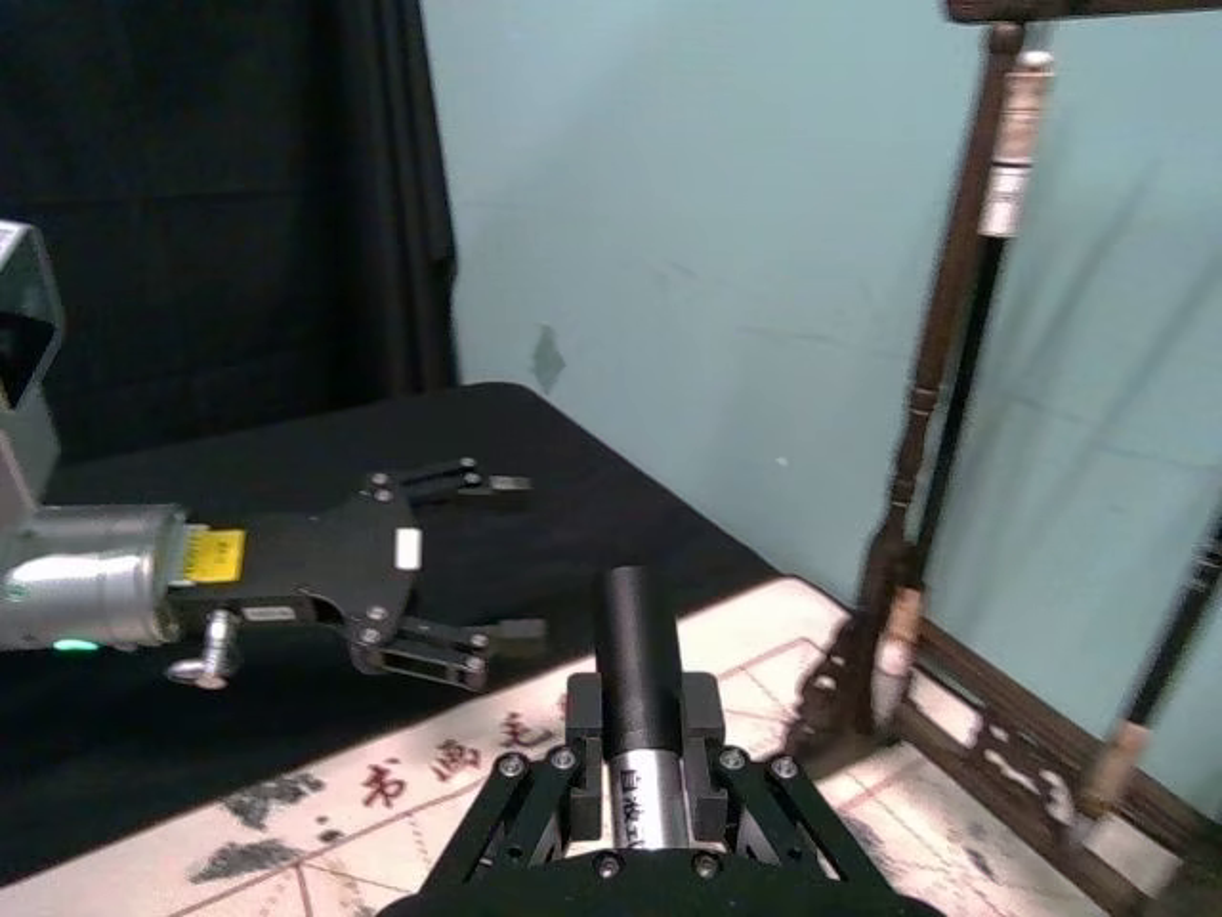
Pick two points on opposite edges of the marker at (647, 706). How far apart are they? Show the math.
Physical span ≈ 1.6 cm
Opposite edges: (604, 709), (680, 705)
Span in pixels = √((680 − 604)² + (709 − 705)²) = 76 px
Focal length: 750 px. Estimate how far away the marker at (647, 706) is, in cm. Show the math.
Distance from the camera = focal length × physical span ÷ span in pixels = 750 × 1.6 ÷ 76 = 15.8 cm
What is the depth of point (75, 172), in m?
0.717
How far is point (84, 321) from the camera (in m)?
0.768
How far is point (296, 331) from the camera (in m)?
0.902
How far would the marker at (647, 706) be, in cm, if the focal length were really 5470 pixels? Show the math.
Distance from the camera = focal length × physical span ÷ span in pixels = 5470 × 1.6 ÷ 76 = 115.2 cm
